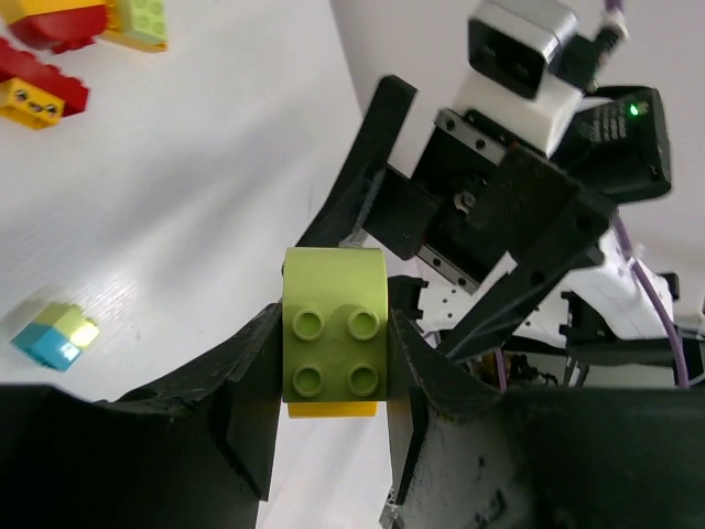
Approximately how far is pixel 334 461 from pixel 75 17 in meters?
0.669

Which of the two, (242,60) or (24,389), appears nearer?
(24,389)

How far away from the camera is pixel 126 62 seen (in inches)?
15.25

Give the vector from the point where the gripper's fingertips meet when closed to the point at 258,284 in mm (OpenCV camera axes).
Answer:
(-113, 4, 400)

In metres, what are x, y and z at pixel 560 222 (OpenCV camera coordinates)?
(0.099, -0.022, 0.204)

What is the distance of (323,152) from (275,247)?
7.42 inches

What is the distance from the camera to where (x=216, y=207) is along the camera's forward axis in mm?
484

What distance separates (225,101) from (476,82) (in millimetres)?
349

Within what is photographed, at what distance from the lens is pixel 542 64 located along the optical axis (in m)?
0.191

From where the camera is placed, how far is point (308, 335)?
0.422 ft

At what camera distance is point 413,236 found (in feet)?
0.895

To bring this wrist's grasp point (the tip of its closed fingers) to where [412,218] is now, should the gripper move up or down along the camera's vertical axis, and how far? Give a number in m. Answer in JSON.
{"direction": "up", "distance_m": 0.047}

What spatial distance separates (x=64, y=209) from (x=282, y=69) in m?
0.350

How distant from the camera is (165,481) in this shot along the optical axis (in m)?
0.058

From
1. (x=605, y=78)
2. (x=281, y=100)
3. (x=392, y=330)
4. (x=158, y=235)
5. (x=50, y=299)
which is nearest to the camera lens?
(x=392, y=330)

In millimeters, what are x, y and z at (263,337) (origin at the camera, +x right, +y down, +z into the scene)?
(-23, 18, 111)

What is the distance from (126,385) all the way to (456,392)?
1.308ft

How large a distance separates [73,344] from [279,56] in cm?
43.7

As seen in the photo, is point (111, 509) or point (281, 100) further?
point (281, 100)

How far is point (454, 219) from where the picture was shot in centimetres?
26.7

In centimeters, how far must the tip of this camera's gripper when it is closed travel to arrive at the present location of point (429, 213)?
13.2

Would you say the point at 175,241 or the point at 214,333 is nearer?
the point at 175,241

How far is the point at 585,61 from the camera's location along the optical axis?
0.192m

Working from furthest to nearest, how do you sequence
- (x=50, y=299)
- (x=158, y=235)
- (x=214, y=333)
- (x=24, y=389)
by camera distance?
(x=214, y=333) → (x=158, y=235) → (x=50, y=299) → (x=24, y=389)

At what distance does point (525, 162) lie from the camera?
0.215m

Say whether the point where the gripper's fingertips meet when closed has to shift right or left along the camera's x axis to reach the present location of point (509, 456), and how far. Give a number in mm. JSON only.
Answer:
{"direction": "right", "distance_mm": 20}

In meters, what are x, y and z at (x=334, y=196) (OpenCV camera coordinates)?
(-0.010, -0.040, 0.240)
